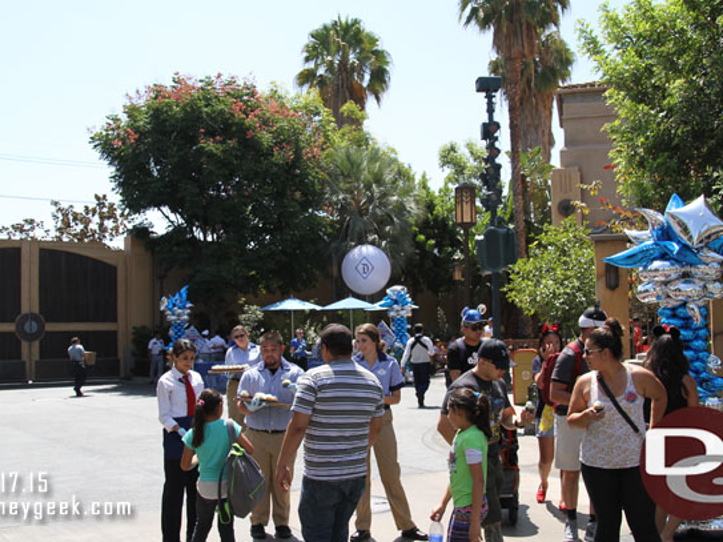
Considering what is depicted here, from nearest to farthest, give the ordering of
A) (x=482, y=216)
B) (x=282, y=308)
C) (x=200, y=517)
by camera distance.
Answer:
(x=200, y=517)
(x=282, y=308)
(x=482, y=216)

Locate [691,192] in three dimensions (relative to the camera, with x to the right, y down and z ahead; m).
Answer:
(4.05, -0.96, 9.54)

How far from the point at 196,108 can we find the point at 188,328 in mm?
7920

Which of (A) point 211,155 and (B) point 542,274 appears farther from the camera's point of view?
(A) point 211,155

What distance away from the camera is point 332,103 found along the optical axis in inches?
1522

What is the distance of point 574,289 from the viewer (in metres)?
18.3

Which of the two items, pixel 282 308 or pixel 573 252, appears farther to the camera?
pixel 282 308

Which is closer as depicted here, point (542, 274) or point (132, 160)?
point (542, 274)

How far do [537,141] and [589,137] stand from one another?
9204 millimetres

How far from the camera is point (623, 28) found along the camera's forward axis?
1083cm

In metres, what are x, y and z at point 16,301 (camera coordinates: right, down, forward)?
(-12.81, 1.14, 28.87)

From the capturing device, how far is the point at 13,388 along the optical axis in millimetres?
26729

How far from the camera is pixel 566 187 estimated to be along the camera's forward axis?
25244 millimetres

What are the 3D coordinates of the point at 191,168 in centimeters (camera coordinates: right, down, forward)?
(-616, -371, 2810)

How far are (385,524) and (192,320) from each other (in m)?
25.1

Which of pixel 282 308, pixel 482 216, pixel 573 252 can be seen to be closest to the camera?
pixel 573 252

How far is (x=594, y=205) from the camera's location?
25072 mm

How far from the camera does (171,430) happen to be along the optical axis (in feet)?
20.1

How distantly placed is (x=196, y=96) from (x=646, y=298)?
23789 mm

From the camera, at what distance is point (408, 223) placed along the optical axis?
33217 millimetres

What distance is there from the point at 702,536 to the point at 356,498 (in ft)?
10.3

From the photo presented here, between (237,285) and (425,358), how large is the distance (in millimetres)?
13291

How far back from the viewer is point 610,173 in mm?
24931
